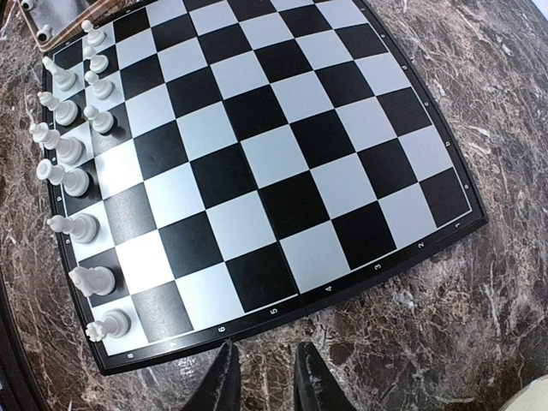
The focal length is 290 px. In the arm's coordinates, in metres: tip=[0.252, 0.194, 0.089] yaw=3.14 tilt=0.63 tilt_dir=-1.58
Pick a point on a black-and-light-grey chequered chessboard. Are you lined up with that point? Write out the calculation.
Black-and-light-grey chequered chessboard: at (278, 169)
Spot straight below the gripper: (267, 319)
Offset right in the picture ≈ 0.008 m
Offset up in the picture ≈ 0.085 m
Picture right, in the arm's axes = (cos(yaw), sin(yaw)) = (cos(3.14), sin(3.14)) = (-1.000, 0.002)
Picture up, in the arm's axes = (-sin(yaw), cos(yaw)) = (-0.002, -1.000)
Move = offset right · picture right + offset up · picture up = 0.008 · (-1.000, 0.002) + 0.085 · (-0.002, -1.000) = (-0.008, -0.085) m
New position = tip + move = (0.252, 0.194) + (-0.008, -0.085) = (0.244, 0.109) m
Length of the move = √((-0.008)² + (-0.085)²) = 0.085 m
Lined up (within 0.02 m)? 0.085 ≥ 0.02, so no
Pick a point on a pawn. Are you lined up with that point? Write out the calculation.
Pawn: at (101, 120)
Spot straight below the gripper: (267, 319)
Offset right in the picture ≈ -0.109 m
Offset up in the picture ≈ 0.122 m
Picture right, in the arm's axes = (cos(yaw), sin(yaw)) = (cos(3.14), sin(3.14)) = (-1.000, 0.002)
Picture up, in the arm's axes = (-sin(yaw), cos(yaw)) = (-0.002, -1.000)
Move = offset right · picture right + offset up · picture up = -0.109 · (-1.000, 0.002) + 0.122 · (-0.002, -1.000) = (0.109, -0.122) m
New position = tip + move = (0.252, 0.194) + (0.109, -0.122) = (0.361, 0.072) m
Length of the move = √(0.109² + (-0.122)²) = 0.164 m
Lined up (within 0.02 m)? 0.164 ≥ 0.02, so no
